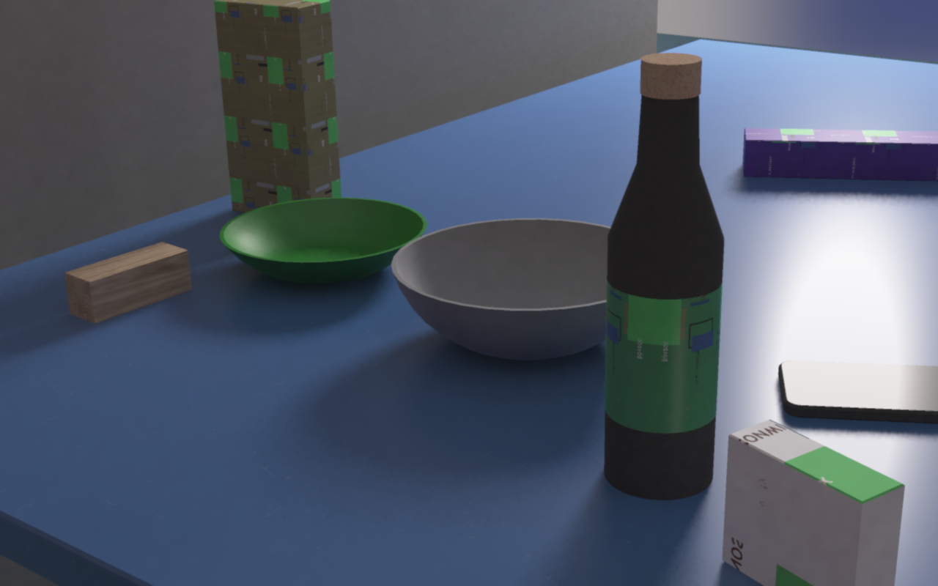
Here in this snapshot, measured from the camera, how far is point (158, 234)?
3.833 feet

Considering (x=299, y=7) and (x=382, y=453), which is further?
(x=299, y=7)

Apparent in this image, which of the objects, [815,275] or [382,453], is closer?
[382,453]

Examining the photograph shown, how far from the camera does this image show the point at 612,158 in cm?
136.3

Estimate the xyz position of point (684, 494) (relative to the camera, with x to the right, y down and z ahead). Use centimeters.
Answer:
(11.5, 10.8, 72.5)

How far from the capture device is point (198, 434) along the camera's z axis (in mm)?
808

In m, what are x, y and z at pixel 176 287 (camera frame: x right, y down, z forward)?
(-0.221, -0.004, 1.026)

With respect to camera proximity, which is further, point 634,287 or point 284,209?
point 284,209

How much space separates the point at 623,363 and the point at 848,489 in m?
0.15

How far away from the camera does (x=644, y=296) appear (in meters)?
0.69

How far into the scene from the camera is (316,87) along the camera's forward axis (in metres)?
1.15

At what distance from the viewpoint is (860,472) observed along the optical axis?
0.60 meters

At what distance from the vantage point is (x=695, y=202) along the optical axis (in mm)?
677

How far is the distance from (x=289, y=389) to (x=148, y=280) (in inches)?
7.82

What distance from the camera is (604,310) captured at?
847 millimetres

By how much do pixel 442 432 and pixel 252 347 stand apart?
7.43 inches

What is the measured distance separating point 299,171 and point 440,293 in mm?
263
